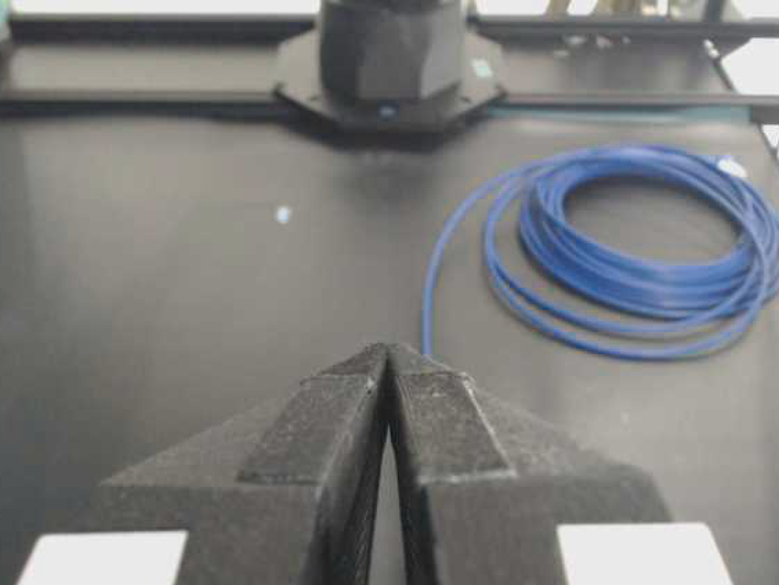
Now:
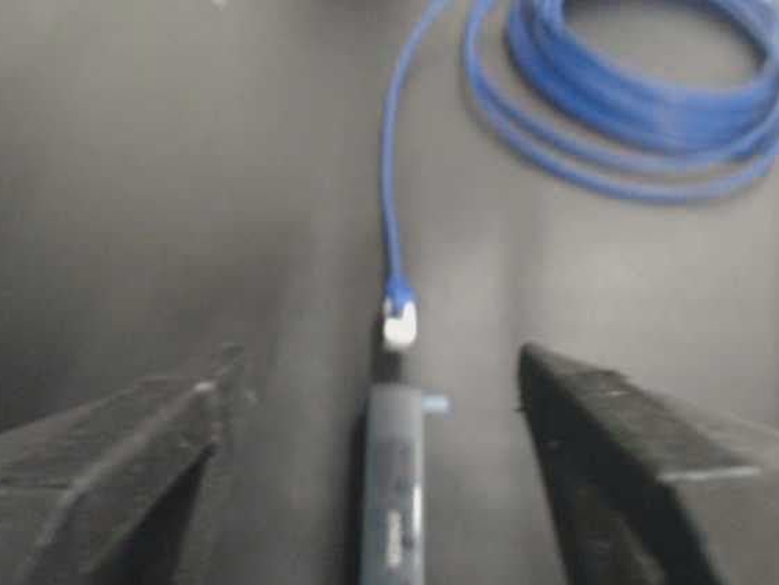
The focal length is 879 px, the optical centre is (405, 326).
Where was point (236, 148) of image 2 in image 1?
[302, 338]
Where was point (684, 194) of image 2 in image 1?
[678, 352]
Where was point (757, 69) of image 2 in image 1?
[734, 243]
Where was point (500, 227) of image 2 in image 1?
[523, 389]
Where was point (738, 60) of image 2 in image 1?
[718, 236]
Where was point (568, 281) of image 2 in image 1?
[582, 430]
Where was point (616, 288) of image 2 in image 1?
[624, 434]
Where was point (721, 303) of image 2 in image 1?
[715, 441]
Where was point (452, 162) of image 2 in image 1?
[479, 338]
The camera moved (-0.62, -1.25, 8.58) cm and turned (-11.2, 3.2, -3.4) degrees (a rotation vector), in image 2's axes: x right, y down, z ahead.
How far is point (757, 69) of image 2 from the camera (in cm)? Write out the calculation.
In image 1: (734, 243)
Lens distortion: small
Corrected for the turn = (734, 243) rotated by (11.2, -3.2, 3.4) degrees = (699, 87)
Shift in x = 699 - 757 = -58 px
Pixels from centre = 699 - 405 = 294 px
Depth = (focal length * move right - pixels from centre * move ahead) / shift = (879 * (-0.62) - 294 * 8.58) / (-58) = (-544.98 - 2522.52) / (-58) = -3067.5 / (-58) = 52.9 cm
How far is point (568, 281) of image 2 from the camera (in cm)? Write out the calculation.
In image 1: (582, 430)
Lens distortion: small
Corrected for the turn = (582, 430) rotated by (11.2, -3.2, 3.4) degrees = (529, 266)
Shift in x = 529 - 568 = -39 px
Pixels from centre = 529 - 405 = 124 px
Depth = (focal length * move right - pixels from centre * move ahead) / shift = (879 * (-0.62) - 124 * 8.58) / (-39) = (-544.98 - 1063.92) / (-39) = -1608.9 / (-39) = 41.3 cm
